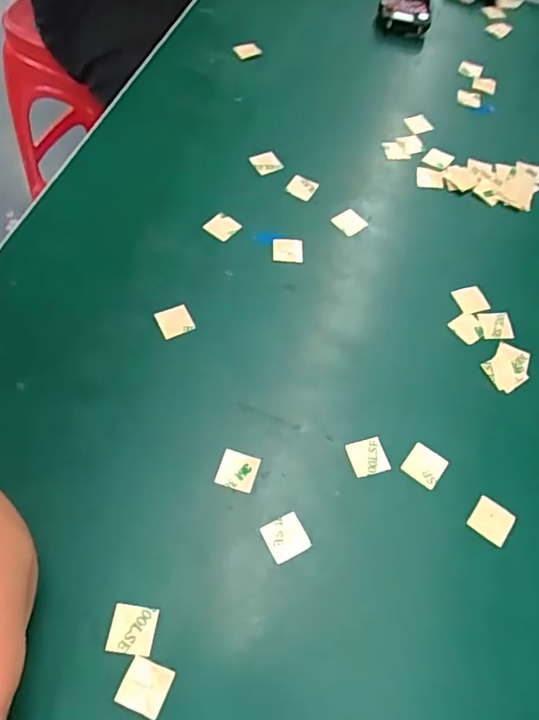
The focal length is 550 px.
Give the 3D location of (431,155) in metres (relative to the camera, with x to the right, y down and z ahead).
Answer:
(0.100, -0.126, 0.337)

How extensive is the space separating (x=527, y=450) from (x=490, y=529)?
4.3 centimetres

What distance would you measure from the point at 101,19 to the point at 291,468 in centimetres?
70.7

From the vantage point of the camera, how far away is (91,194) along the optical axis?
11.83 inches

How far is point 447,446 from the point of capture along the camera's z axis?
0.240 m

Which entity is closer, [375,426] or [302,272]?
[375,426]

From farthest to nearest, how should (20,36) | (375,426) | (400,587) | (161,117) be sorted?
1. (20,36)
2. (161,117)
3. (375,426)
4. (400,587)

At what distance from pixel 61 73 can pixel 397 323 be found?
0.785 metres

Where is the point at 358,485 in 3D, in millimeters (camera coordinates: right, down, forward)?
(37, 52, 228)

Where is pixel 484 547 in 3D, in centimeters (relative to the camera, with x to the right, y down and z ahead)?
(8.6, 7.5, 21.9)

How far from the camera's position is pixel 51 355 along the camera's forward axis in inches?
9.74

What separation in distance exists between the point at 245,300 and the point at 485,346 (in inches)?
4.74

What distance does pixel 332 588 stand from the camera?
0.206 meters

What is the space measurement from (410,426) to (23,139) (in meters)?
1.055

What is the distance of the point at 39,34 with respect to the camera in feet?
2.587

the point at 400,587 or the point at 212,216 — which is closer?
the point at 400,587

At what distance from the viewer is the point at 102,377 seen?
245 millimetres

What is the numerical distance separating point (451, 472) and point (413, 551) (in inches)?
1.54

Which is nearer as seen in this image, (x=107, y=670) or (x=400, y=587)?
(x=107, y=670)

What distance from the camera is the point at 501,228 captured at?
0.311m

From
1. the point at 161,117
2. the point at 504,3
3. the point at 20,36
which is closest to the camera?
the point at 161,117

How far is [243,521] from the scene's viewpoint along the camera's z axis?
0.216 metres

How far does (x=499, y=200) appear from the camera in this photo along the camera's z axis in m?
0.323
